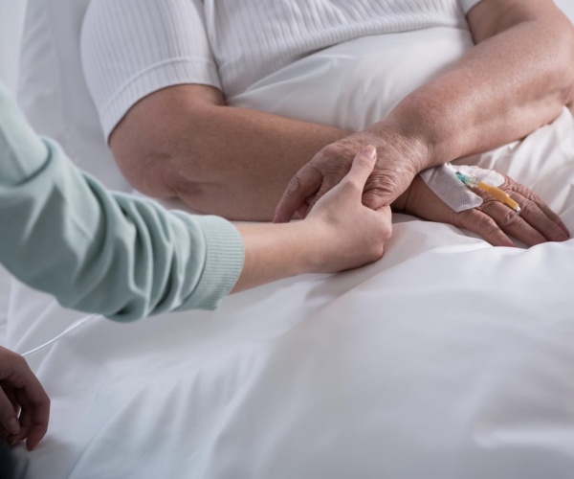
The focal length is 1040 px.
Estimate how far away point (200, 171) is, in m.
1.121
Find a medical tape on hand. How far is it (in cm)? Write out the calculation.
Pixel: (457, 187)
Opposite edges: (423, 180), (503, 182)
Apparent size = sqrt((503 - 423)^2 + (182 - 180)^2) = 80 px
Physical size ≈ 8.0 cm
Distance = focal length * physical size / apparent size = 1040 * 8.0 / 80 = 104.0 cm
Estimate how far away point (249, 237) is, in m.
0.816
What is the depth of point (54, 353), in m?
0.986
